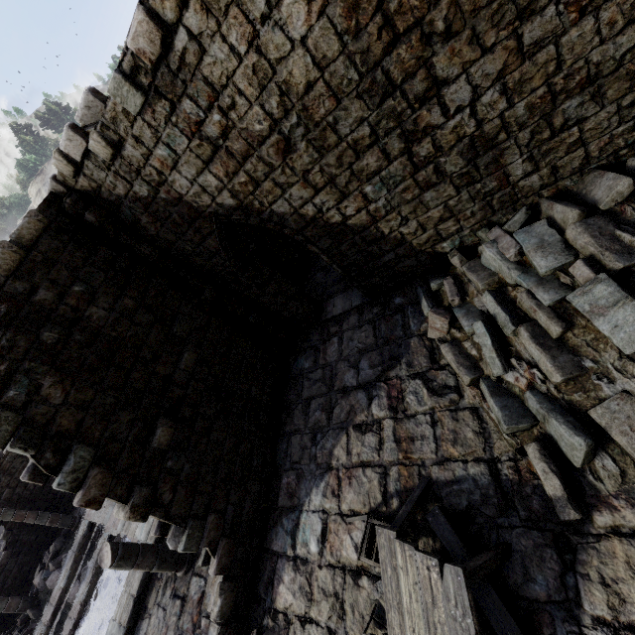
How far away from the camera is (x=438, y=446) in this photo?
18.0 feet

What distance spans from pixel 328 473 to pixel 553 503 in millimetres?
4124

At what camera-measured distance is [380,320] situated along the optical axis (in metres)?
7.85

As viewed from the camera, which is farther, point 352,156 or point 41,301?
point 41,301

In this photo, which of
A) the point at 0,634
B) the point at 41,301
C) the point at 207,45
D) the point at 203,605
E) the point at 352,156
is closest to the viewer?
the point at 207,45

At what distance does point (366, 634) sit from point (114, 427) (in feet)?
17.9

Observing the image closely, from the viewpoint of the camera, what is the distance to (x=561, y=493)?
153 inches

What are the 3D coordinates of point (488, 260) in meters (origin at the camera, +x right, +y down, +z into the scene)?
(2.97, -0.99, 5.51)

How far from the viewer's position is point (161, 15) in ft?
13.3

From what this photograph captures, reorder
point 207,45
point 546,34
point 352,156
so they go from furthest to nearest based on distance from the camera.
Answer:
point 352,156 > point 207,45 > point 546,34

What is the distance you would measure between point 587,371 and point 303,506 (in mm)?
5898

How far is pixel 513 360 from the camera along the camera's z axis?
475 cm

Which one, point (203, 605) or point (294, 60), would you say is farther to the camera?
point (203, 605)

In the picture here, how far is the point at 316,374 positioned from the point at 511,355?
4953 millimetres

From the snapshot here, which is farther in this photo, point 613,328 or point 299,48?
point 299,48

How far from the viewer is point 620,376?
381 cm

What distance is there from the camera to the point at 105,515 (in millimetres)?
14078

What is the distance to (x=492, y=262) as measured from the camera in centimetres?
541

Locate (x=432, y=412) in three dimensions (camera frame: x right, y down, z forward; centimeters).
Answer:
(210, 174, 583)

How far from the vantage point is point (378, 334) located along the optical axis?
25.2ft

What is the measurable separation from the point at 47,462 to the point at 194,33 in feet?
22.6

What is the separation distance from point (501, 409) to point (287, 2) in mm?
6015

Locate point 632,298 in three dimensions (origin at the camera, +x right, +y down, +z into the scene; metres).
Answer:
(3.67, -0.23, 3.70)
